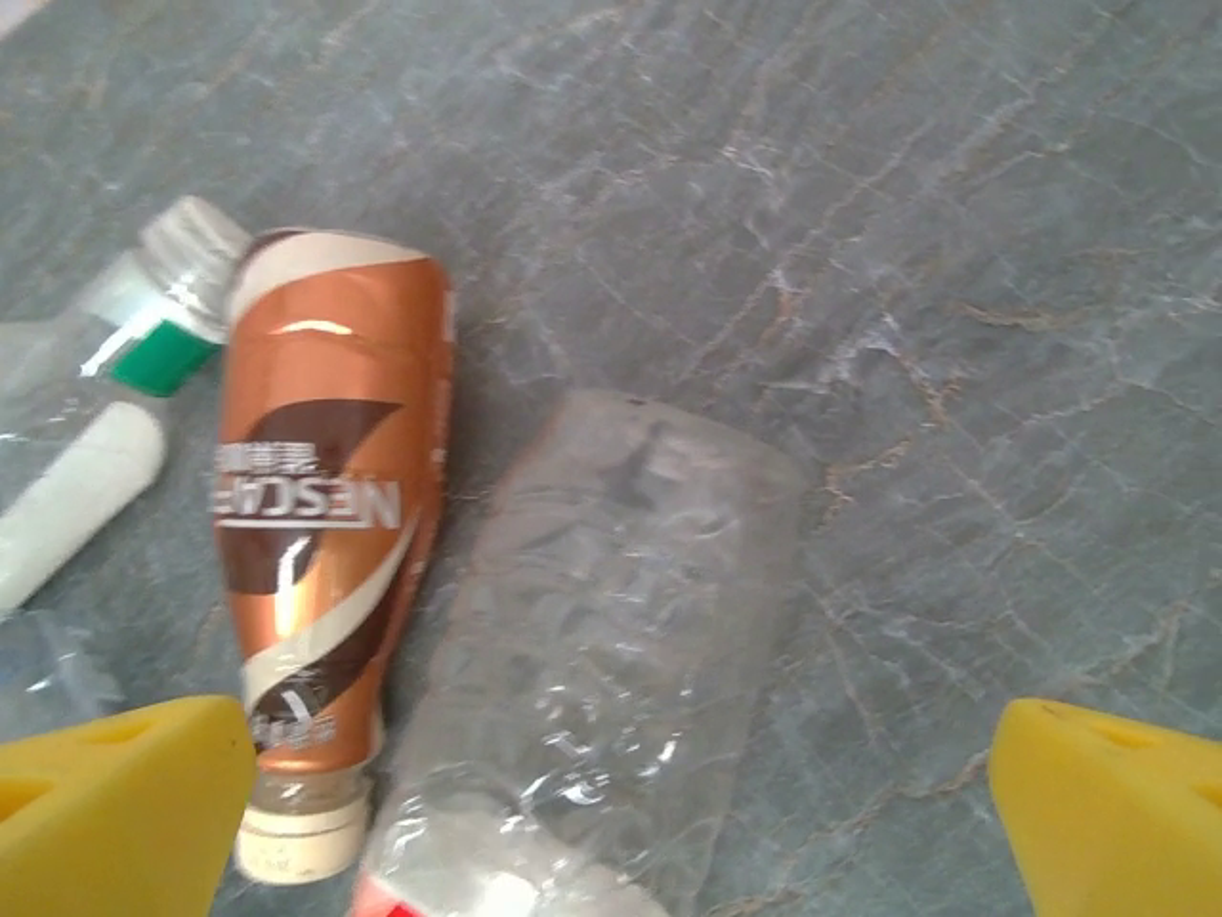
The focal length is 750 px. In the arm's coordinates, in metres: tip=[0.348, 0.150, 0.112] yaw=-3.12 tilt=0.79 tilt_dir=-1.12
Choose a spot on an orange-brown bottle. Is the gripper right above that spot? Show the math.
Orange-brown bottle: pixel (316, 533)
Spot straight below the gripper: (756, 694)
Offset right in the image ≈ -0.097 m
Offset up in the image ≈ 0.036 m
Image right, in the arm's axes = (cos(yaw), sin(yaw)) = (cos(-3.12), sin(-3.12)) = (-1.000, -0.022)
Image up, in the arm's axes = (-sin(yaw), cos(yaw)) = (0.022, -1.000)
Move = offset right * image right + offset up * image up = -0.097 * (-1.000, -0.022) + 0.036 * (0.022, -1.000) = (0.098, -0.034) m
Goal = tip + move = (0.348, 0.150) + (0.098, -0.034) = (0.446, 0.116) m
Distance to move = sqrt(0.098^2 + (-0.034)^2) = 0.104 m
Lined up (within 0.02 m)? 0.104 >= 0.02, so no
